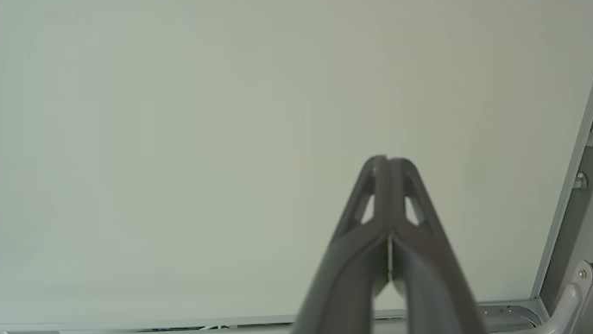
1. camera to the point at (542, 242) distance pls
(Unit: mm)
819 millimetres
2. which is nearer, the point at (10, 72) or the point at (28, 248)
the point at (10, 72)
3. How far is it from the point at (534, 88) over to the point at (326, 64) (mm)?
347 millimetres
